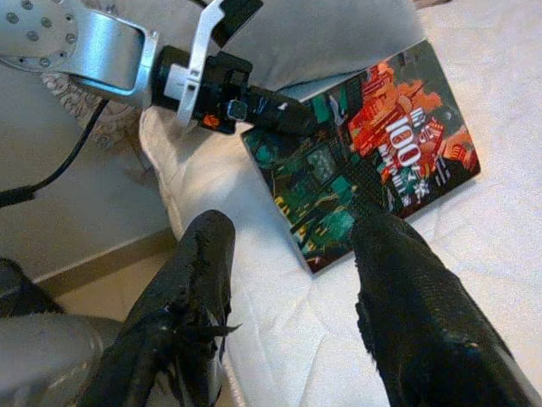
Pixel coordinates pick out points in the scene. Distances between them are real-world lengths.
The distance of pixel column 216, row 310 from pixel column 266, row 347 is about 0.249 meters.
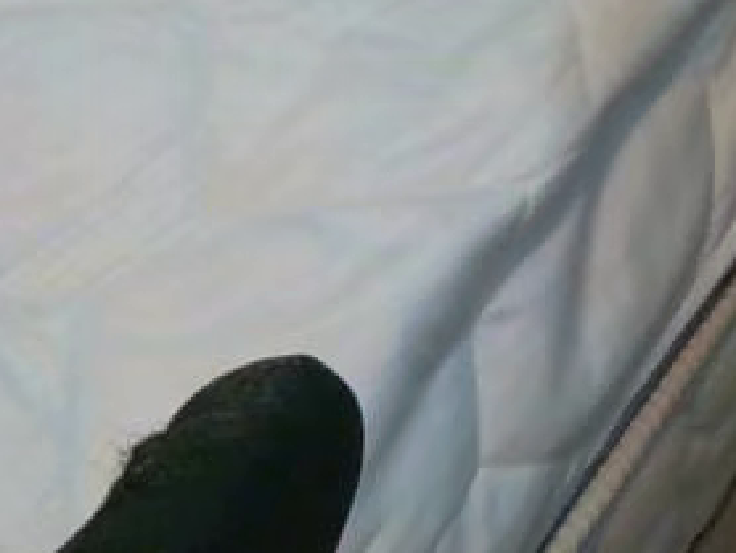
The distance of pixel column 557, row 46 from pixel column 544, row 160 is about 0.040 meters.
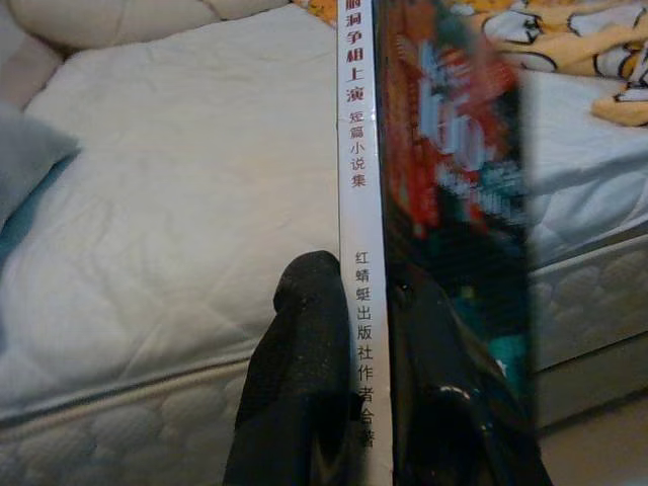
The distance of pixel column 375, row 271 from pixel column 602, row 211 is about 0.508 meters.
